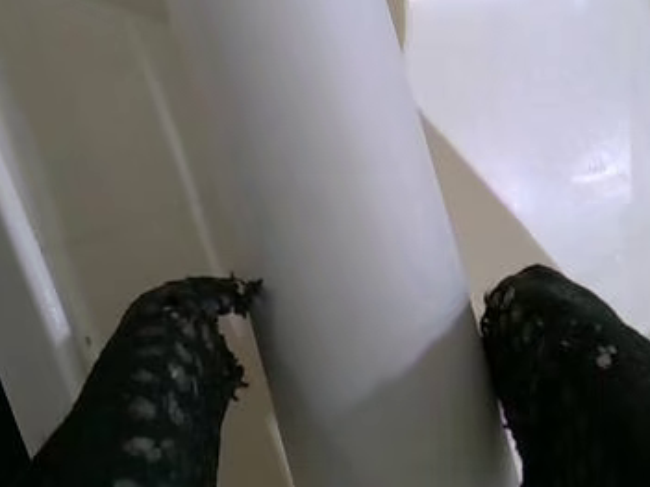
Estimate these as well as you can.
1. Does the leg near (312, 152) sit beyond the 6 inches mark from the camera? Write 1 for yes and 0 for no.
0
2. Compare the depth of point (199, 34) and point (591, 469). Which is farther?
point (199, 34)
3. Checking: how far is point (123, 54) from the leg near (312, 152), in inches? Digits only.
3.7
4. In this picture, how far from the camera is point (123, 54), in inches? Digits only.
6.8
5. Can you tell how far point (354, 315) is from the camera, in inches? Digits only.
3.6
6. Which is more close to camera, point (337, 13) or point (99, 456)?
point (99, 456)
